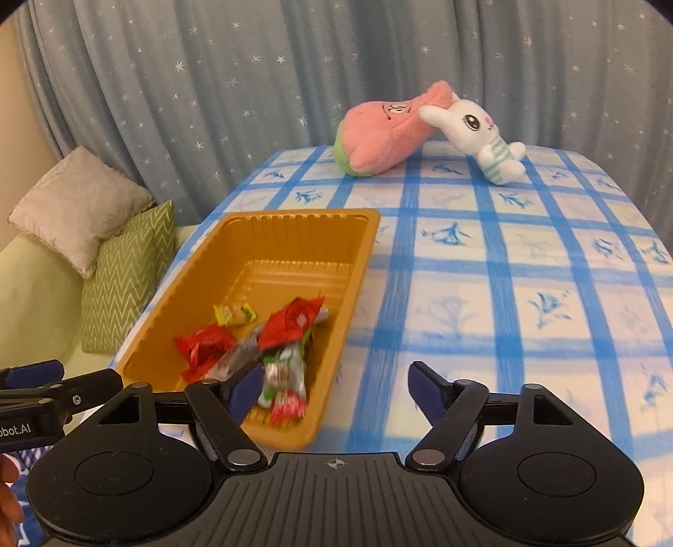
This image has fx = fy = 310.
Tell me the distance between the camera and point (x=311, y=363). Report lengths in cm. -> As far as I can tell, point (x=311, y=363) is 29.2 centimeters from the camera.
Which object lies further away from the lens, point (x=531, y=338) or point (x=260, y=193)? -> Seen from the camera, of point (x=531, y=338) and point (x=260, y=193) the further one is point (x=260, y=193).
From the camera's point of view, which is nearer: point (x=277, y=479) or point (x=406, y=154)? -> Comparing point (x=277, y=479) with point (x=406, y=154), the nearer to the camera is point (x=277, y=479).
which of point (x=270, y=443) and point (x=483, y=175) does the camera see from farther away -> Between point (x=270, y=443) and point (x=483, y=175), the one lying at greater depth is point (x=483, y=175).
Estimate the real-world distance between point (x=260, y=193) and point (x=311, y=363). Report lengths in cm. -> Straight-line distance, point (x=260, y=193) to point (x=311, y=363): 40.3 centimeters.
